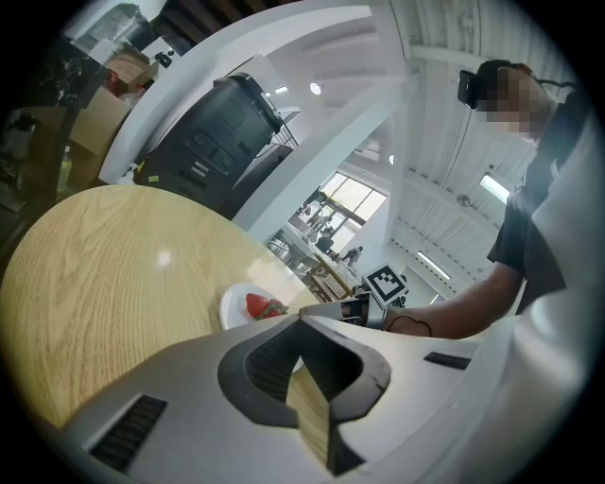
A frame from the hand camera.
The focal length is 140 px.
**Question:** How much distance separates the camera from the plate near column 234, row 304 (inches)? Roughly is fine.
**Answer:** Approximately 7 inches

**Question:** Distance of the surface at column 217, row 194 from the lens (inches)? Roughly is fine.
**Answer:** Approximately 33 inches

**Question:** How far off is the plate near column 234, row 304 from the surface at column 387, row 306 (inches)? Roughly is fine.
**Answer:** Approximately 9 inches

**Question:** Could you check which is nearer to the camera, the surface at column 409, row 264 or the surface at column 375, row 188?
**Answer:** The surface at column 409, row 264

